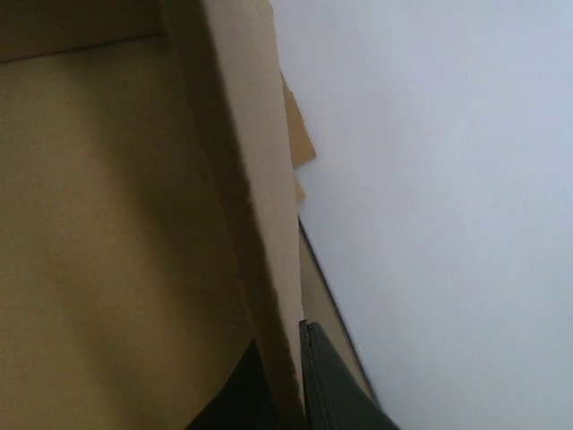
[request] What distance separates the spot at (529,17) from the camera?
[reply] I'd estimate 14.8 inches.
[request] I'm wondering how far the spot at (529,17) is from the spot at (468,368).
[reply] Estimated: 17.5 inches.
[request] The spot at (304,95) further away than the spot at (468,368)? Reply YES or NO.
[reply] YES.
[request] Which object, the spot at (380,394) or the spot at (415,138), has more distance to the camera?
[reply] The more distant is the spot at (380,394).
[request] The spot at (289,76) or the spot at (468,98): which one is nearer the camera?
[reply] Looks like the spot at (468,98).
